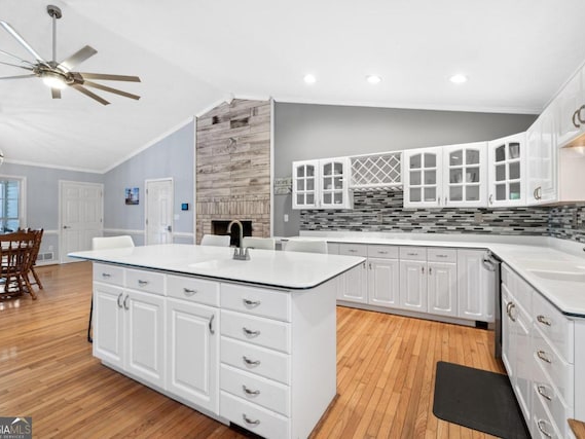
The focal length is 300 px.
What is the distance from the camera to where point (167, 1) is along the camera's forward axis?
9.23ft

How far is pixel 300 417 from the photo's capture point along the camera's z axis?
1469mm

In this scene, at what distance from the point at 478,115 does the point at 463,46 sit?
1532mm

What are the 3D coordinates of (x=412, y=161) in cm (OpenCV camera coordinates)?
(149, -71, 364)

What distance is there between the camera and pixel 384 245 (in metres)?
3.45

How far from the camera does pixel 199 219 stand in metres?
6.06

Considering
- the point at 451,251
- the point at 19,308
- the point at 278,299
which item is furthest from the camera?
the point at 19,308

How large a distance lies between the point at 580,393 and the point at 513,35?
94.1 inches

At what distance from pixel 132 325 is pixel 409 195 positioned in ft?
10.5

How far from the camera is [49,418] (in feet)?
5.71

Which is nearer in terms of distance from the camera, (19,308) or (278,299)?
(278,299)

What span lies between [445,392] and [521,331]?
0.67 metres

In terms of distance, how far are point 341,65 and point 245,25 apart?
1095 mm

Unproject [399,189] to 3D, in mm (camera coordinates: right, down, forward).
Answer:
(1403, -389, 3860)

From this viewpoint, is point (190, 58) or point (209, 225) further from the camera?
point (209, 225)

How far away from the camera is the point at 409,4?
7.00 feet

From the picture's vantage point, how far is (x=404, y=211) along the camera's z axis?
3.99 meters

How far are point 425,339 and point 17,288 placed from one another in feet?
18.5

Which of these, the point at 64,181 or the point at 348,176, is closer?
the point at 348,176

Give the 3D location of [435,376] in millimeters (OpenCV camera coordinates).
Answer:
(1050, 1155, 2160)

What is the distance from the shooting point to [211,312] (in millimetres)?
1607

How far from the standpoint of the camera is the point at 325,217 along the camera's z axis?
15.0 feet

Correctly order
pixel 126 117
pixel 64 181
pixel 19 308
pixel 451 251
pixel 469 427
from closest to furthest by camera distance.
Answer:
pixel 469 427 < pixel 451 251 < pixel 19 308 < pixel 126 117 < pixel 64 181
